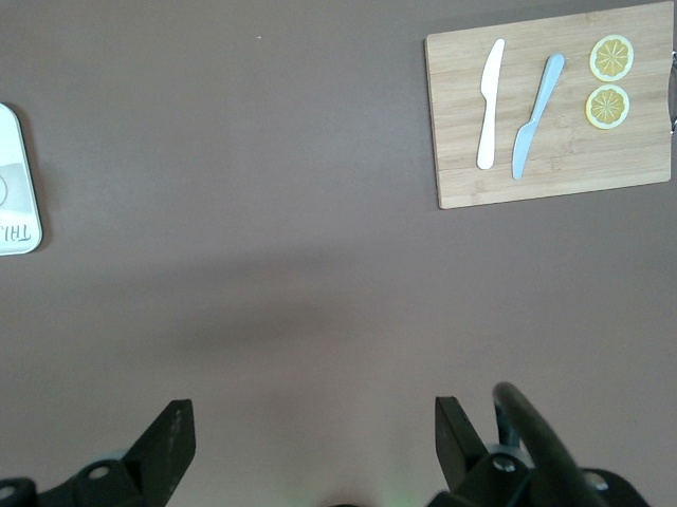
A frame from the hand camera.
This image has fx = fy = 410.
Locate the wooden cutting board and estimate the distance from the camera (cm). (550, 105), 57.0 cm
